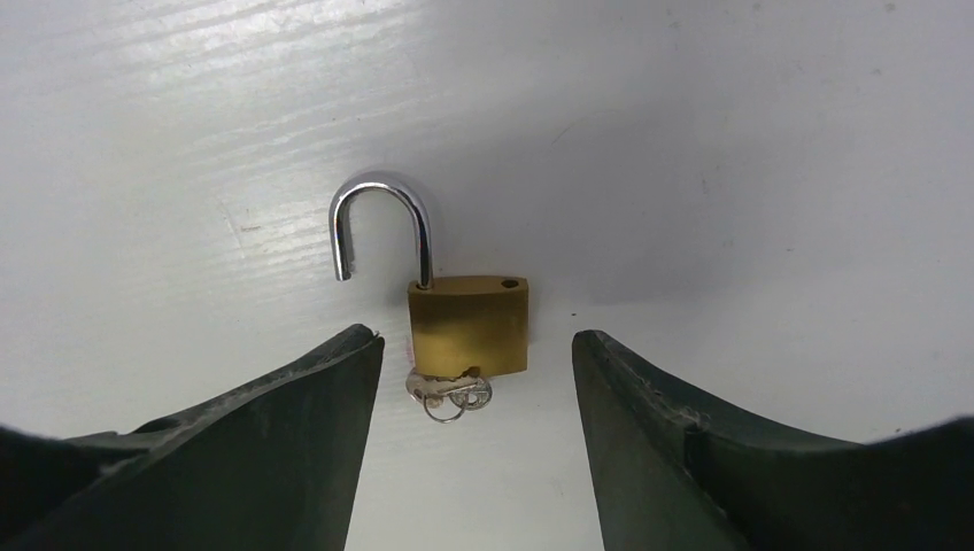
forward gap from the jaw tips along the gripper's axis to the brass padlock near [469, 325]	0.007 metres
